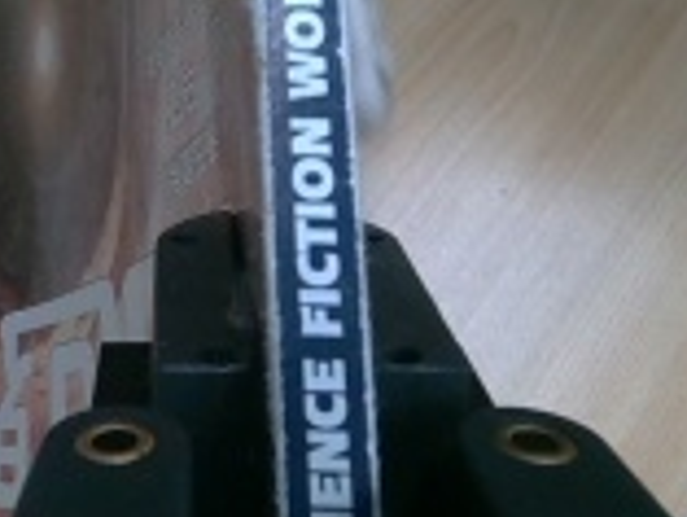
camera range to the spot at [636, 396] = 12.0 in.
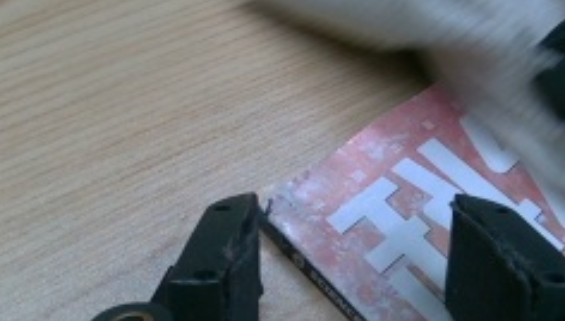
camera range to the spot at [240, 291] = 3.1 in.
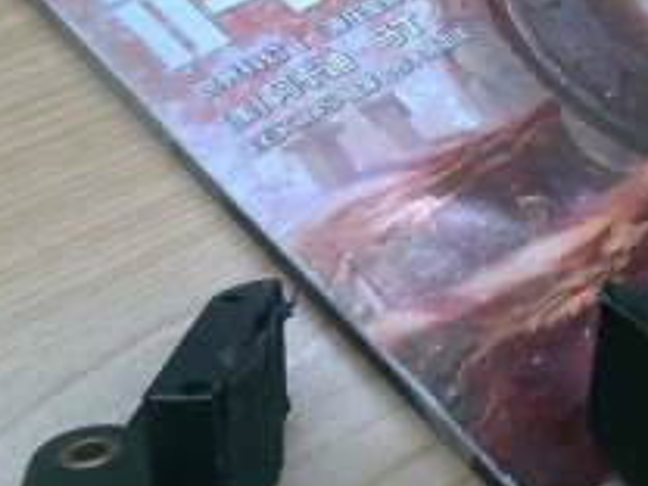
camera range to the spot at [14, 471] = 3.9 in.
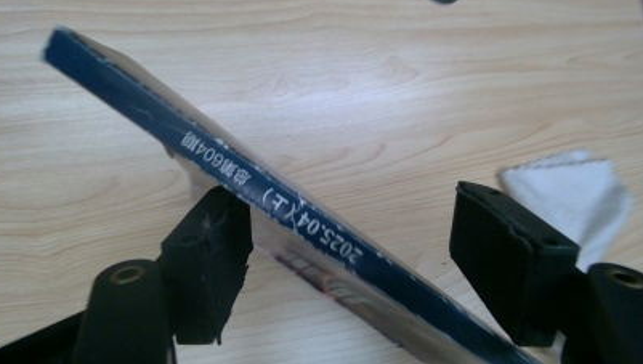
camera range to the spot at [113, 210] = 9.7 in.
